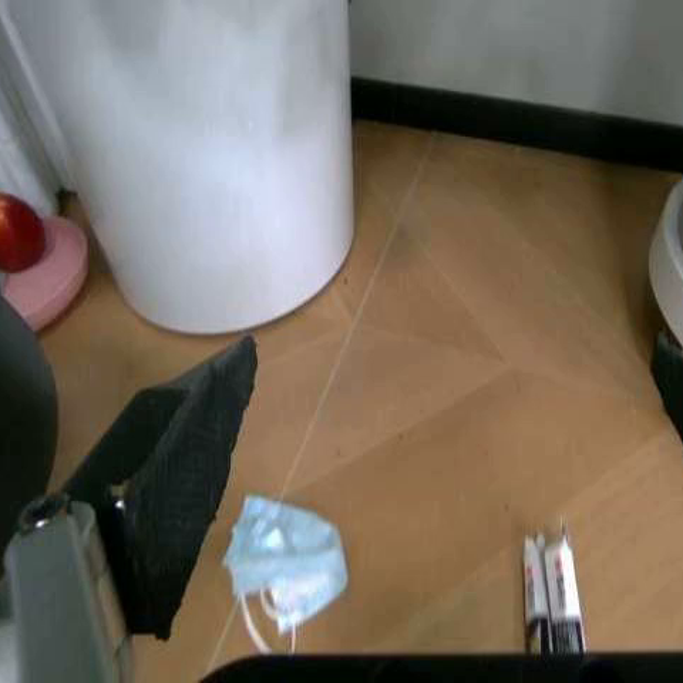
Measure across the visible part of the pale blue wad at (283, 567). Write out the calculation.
Real span ≈ 10.7 cm
Endpoints: (231, 581), (344, 552)
Apparent span = √((344 - 231)² + (581 - 552)²) = 117 px
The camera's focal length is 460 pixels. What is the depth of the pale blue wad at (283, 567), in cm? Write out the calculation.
Depth = focal length · real span / apparent span = 460 · 10.7 / 117 = 42.1 cm
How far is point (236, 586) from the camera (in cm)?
40.6
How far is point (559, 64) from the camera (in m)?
0.789
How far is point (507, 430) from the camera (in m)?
0.501
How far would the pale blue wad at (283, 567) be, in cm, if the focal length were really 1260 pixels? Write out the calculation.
Depth = focal length · real span / apparent span = 1260 · 10.7 / 117 = 115.2 cm
